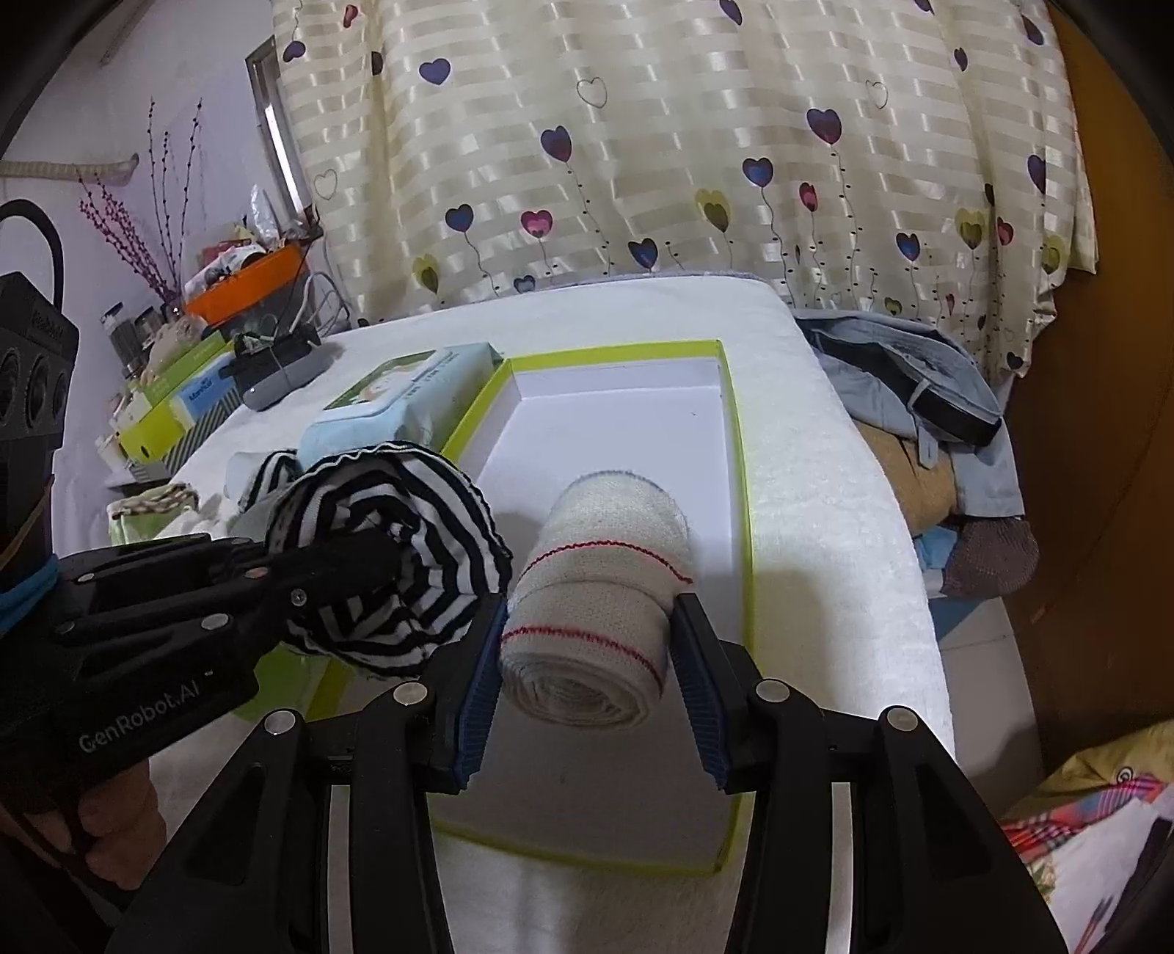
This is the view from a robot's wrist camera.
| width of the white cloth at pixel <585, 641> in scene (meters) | 0.039 |
